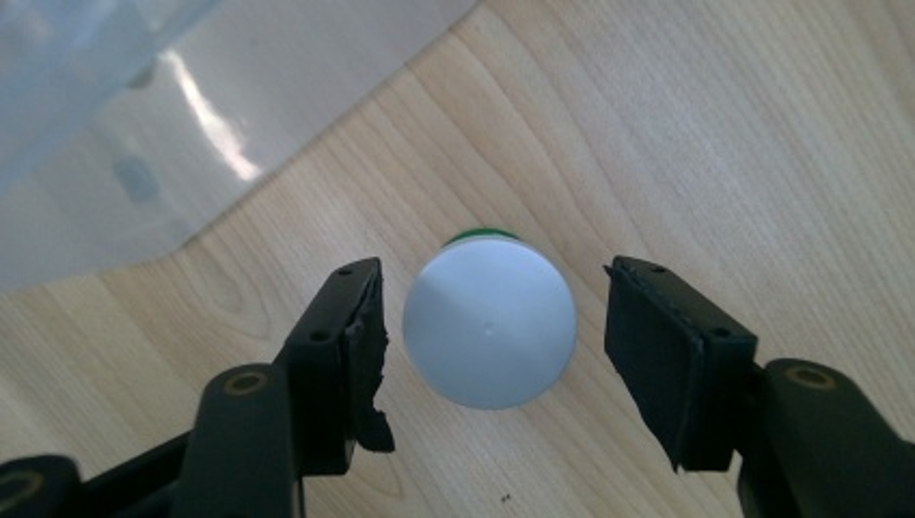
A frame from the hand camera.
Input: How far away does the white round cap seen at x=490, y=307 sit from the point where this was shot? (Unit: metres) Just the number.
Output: 0.107
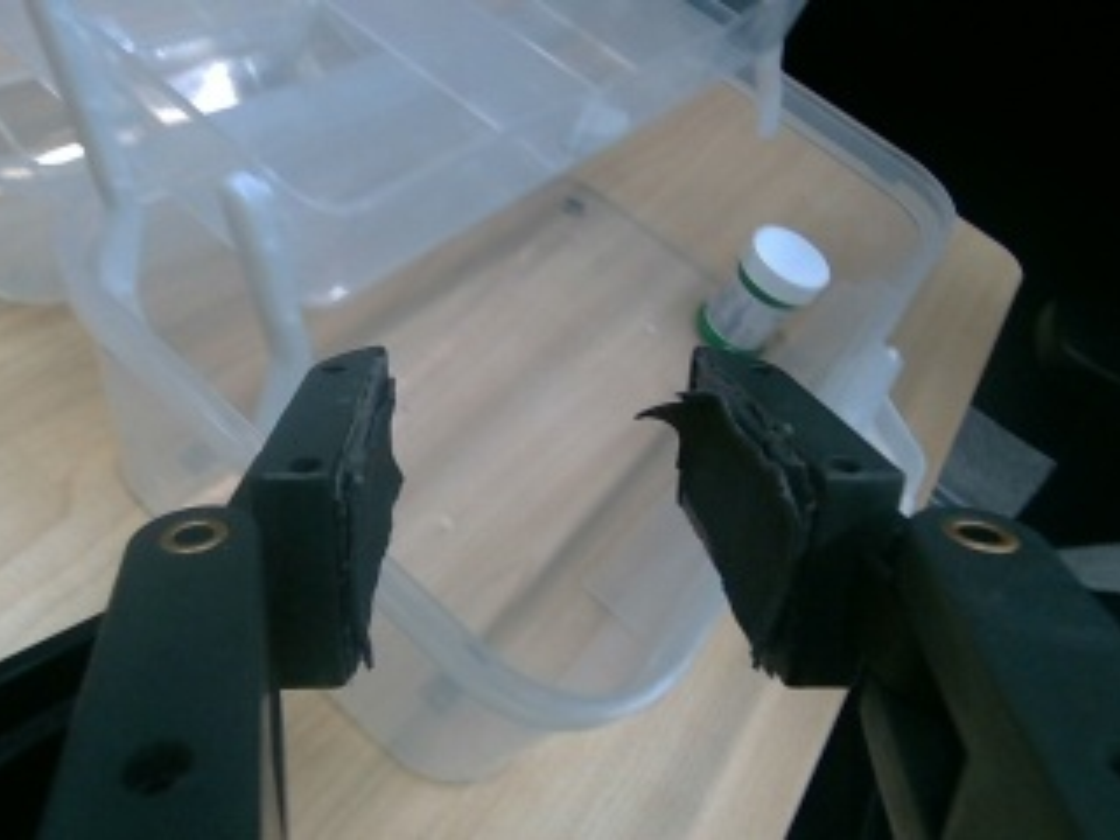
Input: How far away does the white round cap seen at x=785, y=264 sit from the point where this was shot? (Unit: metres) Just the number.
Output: 0.350
